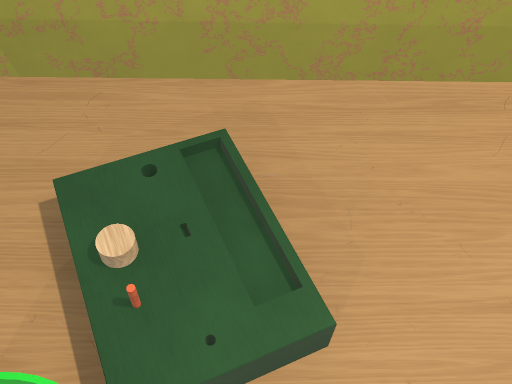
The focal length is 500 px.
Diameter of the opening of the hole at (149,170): 1.2 centimetres
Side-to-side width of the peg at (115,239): 2.4 centimetres
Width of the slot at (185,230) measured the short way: 0.5 centimetres
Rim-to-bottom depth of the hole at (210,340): 1.3 centimetres
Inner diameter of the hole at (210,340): 0.6 centimetres
